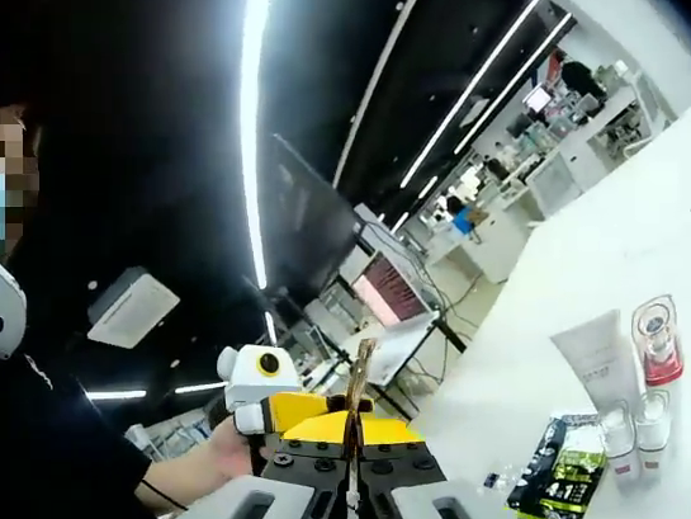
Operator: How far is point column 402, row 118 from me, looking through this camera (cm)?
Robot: Close to 375.8 centimeters.
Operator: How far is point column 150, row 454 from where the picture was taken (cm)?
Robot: It's 305.3 centimeters away.
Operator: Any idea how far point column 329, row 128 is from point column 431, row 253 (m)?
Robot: About 2.285 meters.
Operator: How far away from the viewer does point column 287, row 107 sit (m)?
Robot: 2.377 meters from the camera.
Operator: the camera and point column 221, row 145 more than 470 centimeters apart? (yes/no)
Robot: no
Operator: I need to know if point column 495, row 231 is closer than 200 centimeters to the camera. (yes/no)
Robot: no
